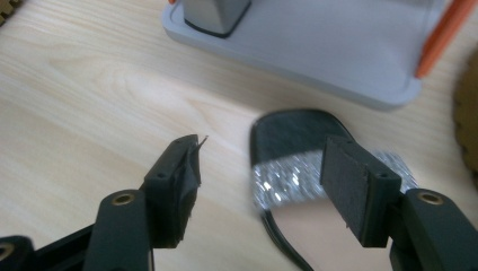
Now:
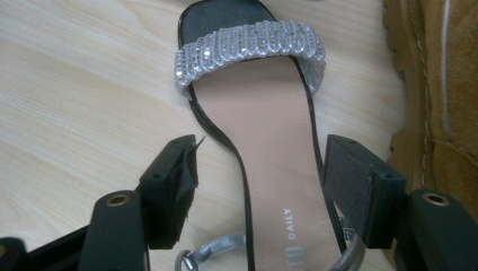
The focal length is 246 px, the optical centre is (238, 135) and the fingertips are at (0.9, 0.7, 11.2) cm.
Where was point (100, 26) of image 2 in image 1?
[165, 124]
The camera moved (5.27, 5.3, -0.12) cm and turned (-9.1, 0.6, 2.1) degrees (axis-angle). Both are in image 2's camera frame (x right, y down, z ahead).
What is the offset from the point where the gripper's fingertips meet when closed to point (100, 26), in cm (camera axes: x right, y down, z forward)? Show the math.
Same point in image 1: (165, 124)
Lens distortion: small
Without the rotation = (165, 124) rotated by (9.1, -0.6, -2.1) degrees = (160, 87)
Parallax in y = 87 - 26 = 61 px
Pixels from centre = 87 - 135 = -48 px
Depth = (focal length × move down - pixels from centre × move ahead) / parallax = (246 × 5.3 - (-48) × (-0.12)) / 61 = (1303.8 - 5.76) / 61 = 1298.04 / 61 = 21.3 cm
Right of the camera ≈ -12.0 cm
Down from the camera ≈ -9.6 cm
From the fingertips = (right, down, depth) - fingertips = (-12.0, -9.6, 21.3) - (0.9, 0.7, 11.2) = (-12.9, -10.3, 10.1) cm
Would closing now pinch that exact spot? no
